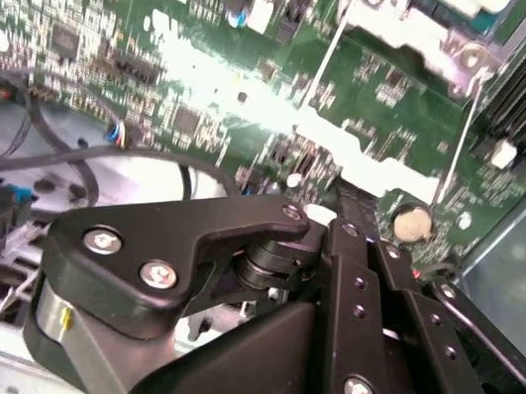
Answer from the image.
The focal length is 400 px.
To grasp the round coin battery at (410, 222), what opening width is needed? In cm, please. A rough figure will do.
Roughly 2 centimeters.
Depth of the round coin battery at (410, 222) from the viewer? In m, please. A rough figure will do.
Roughly 0.20 meters from the viewpoint.
